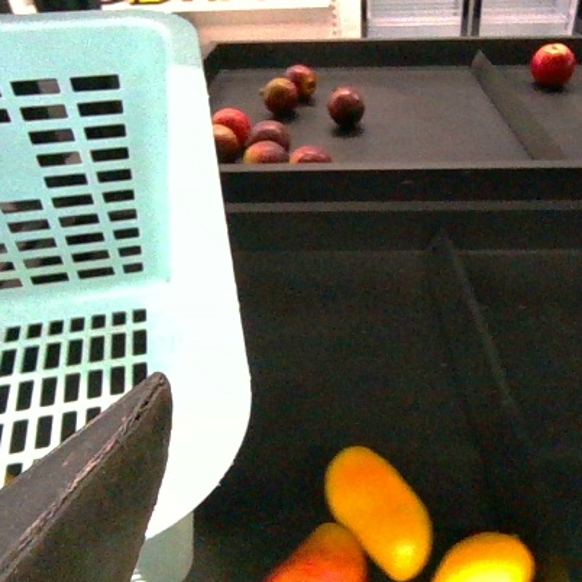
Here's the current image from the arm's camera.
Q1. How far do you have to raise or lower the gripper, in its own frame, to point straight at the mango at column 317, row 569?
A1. down: 33.1 centimeters

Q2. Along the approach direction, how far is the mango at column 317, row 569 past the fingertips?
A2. 17.7 centimeters

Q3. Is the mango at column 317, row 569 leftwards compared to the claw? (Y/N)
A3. Y

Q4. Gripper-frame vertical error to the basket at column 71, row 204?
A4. down: 8.0 centimeters

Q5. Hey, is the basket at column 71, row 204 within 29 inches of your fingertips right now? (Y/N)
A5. Y

